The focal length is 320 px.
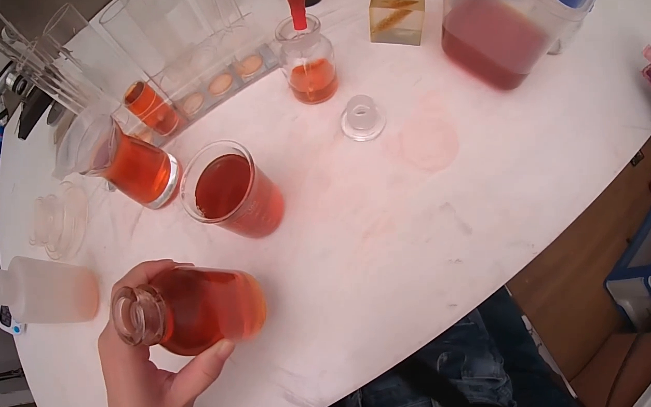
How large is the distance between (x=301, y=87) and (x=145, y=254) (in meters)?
0.215

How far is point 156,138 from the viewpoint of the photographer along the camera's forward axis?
30.6 cm

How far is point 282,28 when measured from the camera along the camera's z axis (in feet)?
0.718

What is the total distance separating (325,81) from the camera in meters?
0.265

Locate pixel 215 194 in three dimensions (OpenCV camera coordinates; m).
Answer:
(-0.086, -0.008, 0.238)

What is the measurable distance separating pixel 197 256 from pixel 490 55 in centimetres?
30.6

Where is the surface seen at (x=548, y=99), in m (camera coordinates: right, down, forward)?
(0.215, -0.110, 0.248)

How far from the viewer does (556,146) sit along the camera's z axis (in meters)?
0.232

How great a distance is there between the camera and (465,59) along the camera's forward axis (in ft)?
0.811

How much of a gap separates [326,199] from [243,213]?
0.264 ft

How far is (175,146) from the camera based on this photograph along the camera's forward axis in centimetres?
29.9

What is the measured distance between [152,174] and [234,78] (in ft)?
0.408

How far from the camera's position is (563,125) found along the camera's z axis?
0.776ft

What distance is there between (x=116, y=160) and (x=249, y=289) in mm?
148

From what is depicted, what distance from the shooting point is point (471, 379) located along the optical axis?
308 mm

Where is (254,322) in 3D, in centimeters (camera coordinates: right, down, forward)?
(-5.1, 8.1, 20.7)

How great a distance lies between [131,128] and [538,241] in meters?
0.395

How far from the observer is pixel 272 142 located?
0.282 metres
